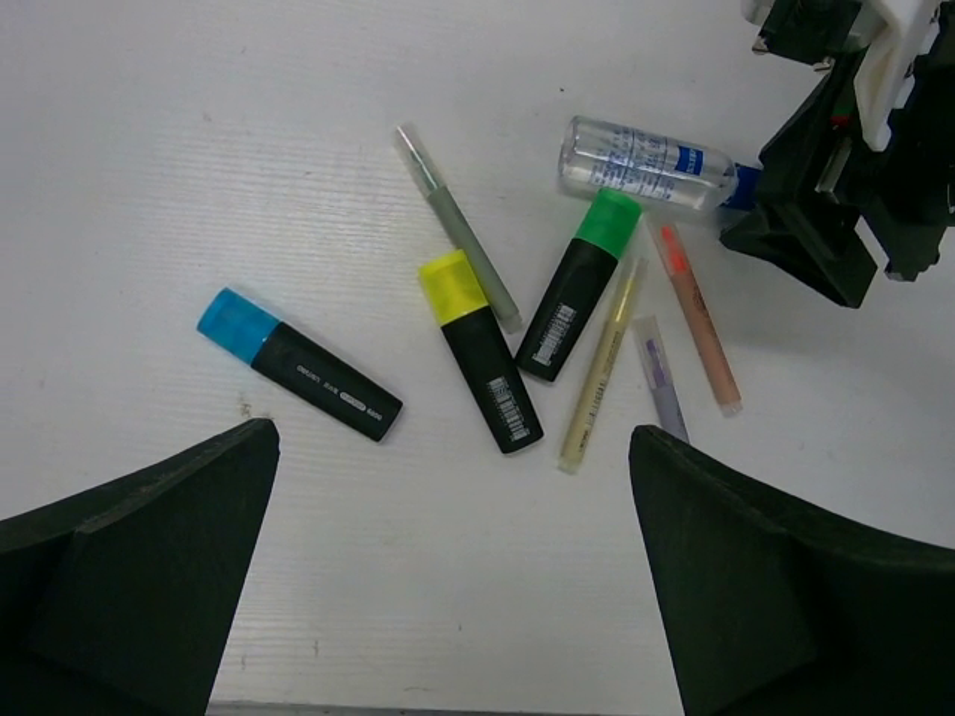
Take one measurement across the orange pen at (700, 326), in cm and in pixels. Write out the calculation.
Physical span ~ 10.9 cm
Opposite edges: (662, 226), (734, 413)
Span in the image = sqrt((734 - 662)**2 + (413 - 226)**2) = 200 px
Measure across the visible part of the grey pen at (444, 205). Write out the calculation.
Physical span ~ 12.5 cm
Opposite edges: (400, 126), (515, 332)
Span in the image = sqrt((515 - 400)**2 + (332 - 126)**2) = 236 px
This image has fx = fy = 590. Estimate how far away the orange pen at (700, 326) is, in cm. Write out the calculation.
Depth = focal length * physical span / span in the image = 590 * 10.9 / 200 = 32.2 cm
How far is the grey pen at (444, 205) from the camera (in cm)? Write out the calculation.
Depth = focal length * physical span / span in the image = 590 * 12.5 / 236 = 31.2 cm
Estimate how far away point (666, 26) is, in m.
0.33
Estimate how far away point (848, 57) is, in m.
0.20
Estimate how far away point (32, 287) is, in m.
0.29
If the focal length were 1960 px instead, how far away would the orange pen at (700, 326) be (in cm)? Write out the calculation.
Depth = focal length * physical span / span in the image = 1960 * 10.9 / 200 = 106.8 cm
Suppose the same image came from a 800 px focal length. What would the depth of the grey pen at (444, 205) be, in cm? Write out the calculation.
Depth = focal length * physical span / span in the image = 800 * 12.5 / 236 = 42.4 cm
